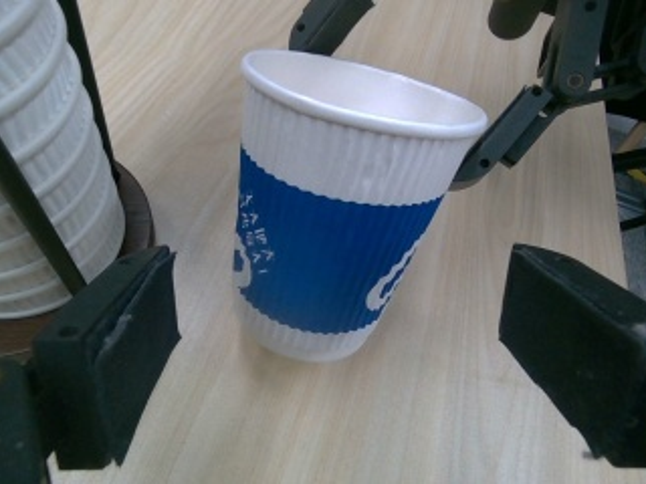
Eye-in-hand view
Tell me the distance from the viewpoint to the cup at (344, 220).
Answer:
128 mm
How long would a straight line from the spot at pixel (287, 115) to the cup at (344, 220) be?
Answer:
34 mm
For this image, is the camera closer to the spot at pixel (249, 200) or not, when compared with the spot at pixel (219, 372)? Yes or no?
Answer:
yes
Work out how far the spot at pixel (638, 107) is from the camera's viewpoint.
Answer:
1248 mm
